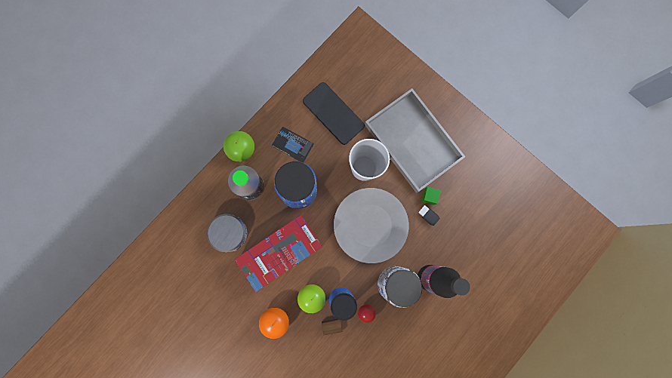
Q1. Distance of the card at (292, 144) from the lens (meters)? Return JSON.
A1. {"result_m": 1.054}

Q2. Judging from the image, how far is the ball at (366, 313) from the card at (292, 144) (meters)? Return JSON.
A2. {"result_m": 0.420}

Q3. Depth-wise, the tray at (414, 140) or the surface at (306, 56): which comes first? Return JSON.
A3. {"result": "tray at (414, 140)"}

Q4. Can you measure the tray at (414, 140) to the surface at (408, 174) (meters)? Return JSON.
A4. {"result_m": 0.092}

